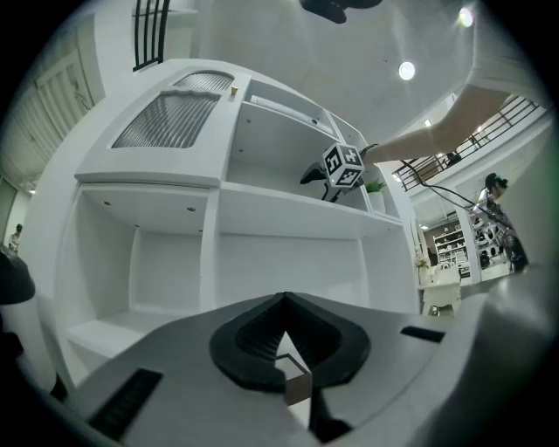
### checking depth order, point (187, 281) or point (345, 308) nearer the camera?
Point (345, 308)

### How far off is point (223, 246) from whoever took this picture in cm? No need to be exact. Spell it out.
Thirty-eight centimetres

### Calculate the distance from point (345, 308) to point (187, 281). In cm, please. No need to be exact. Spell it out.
Thirty-nine centimetres

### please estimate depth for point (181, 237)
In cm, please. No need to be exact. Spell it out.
Thirty-three centimetres

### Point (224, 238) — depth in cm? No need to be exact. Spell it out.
Thirty-nine centimetres

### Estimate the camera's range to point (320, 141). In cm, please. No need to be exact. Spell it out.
Forty-four centimetres

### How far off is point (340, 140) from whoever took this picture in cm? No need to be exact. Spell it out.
Forty-five centimetres

